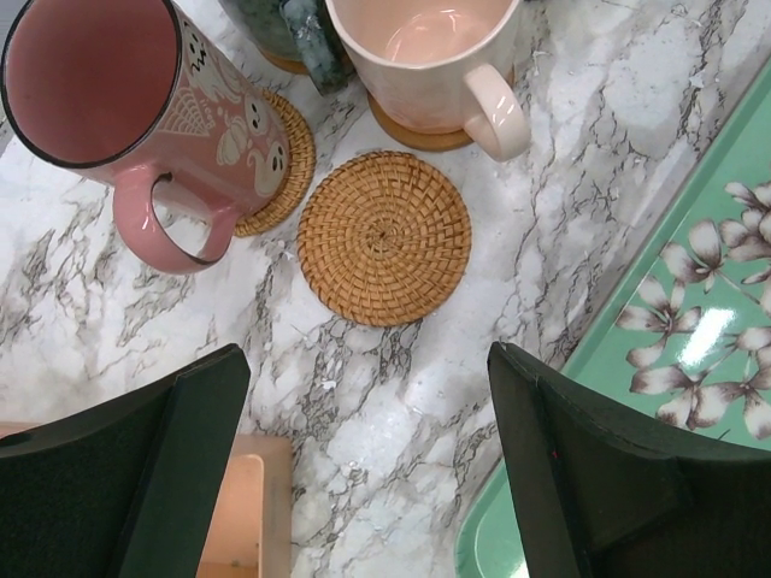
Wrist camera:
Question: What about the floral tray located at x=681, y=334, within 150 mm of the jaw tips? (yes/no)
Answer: no

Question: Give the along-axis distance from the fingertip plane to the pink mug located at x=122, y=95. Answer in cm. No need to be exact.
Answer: Roughly 16 cm ahead of the tips.

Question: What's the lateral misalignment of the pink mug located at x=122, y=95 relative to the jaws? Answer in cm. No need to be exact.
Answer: 13 cm left, approximately.

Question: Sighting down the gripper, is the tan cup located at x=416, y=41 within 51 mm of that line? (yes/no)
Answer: yes

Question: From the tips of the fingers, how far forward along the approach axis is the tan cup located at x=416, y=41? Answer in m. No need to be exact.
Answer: 0.21 m along the approach axis.

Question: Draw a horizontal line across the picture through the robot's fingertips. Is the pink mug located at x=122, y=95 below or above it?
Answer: In the picture, the pink mug located at x=122, y=95 is above the robot's fingertips.

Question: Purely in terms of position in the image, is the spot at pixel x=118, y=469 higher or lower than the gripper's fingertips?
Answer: The spot at pixel x=118, y=469 is lower in the image.

